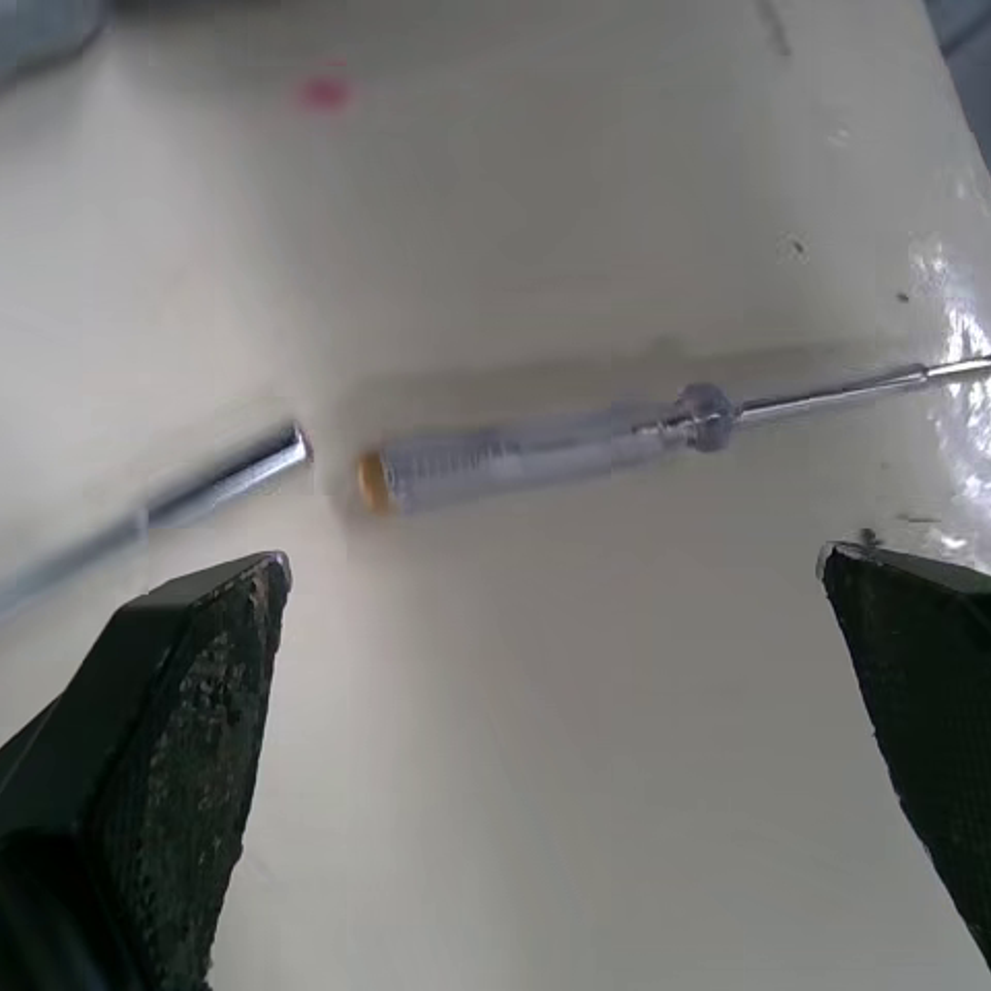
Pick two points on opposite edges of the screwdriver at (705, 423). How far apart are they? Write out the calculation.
Physical size ≈ 1.3 cm
Edges: (698, 384), (711, 451)
Size in pixels = √((711 − 698)² + (451 − 384)²) = 68 px
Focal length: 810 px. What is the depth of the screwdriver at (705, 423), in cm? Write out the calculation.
Distance = focal length × physical size / size in pixels = 810 × 1.3 / 68 = 15.5 cm
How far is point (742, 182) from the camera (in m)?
0.16
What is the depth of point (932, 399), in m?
0.16
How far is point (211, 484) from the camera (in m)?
0.15
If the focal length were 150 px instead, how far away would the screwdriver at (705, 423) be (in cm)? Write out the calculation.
Distance = focal length × physical size / size in pixels = 150 × 1.3 / 68 = 2.9 cm
